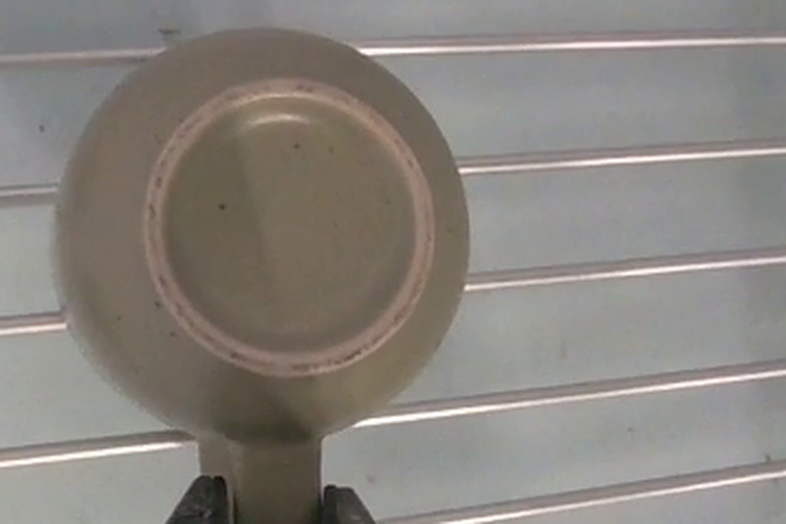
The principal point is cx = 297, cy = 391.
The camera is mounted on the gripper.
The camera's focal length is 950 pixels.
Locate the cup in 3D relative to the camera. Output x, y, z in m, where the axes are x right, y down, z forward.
(-0.004, -0.023, 0.120)
